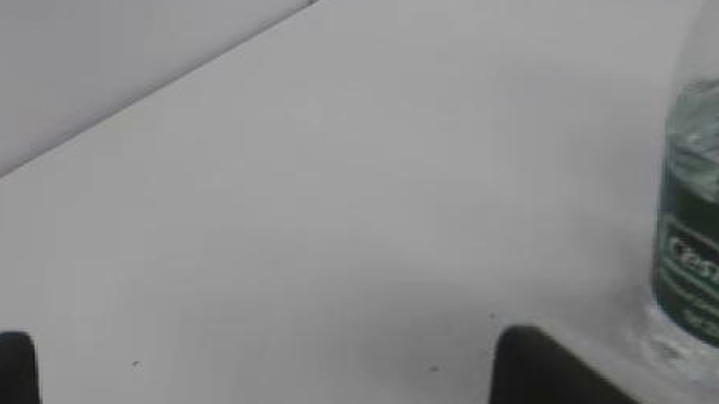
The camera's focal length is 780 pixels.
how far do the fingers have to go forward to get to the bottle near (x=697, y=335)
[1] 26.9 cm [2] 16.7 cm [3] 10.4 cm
3
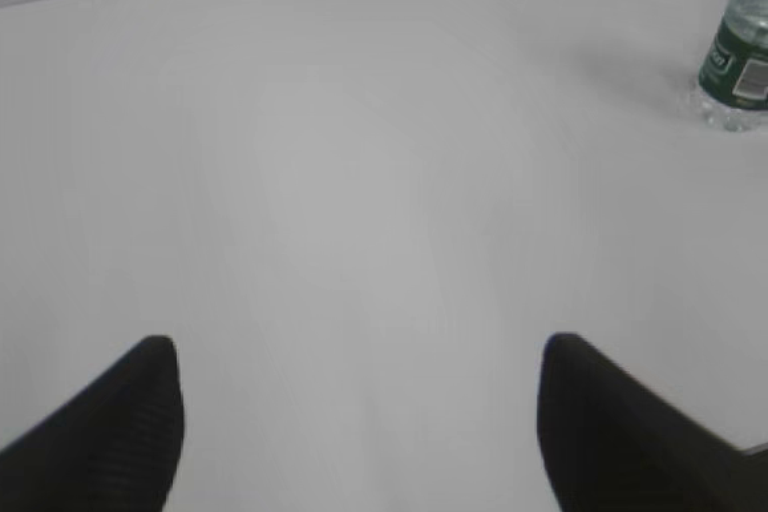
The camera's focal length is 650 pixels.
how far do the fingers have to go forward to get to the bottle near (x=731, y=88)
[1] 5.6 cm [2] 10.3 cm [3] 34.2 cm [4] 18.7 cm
3
